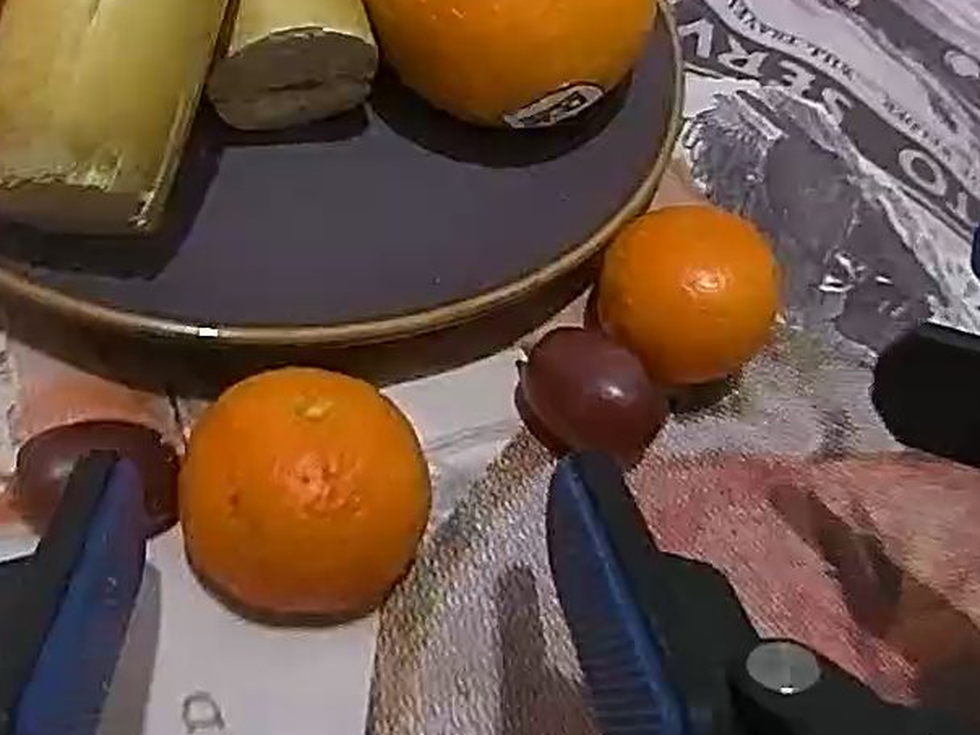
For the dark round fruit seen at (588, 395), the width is 2.6 cm.
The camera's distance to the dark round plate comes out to 19.2 cm.
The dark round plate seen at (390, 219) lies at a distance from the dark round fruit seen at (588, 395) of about 5.3 cm.
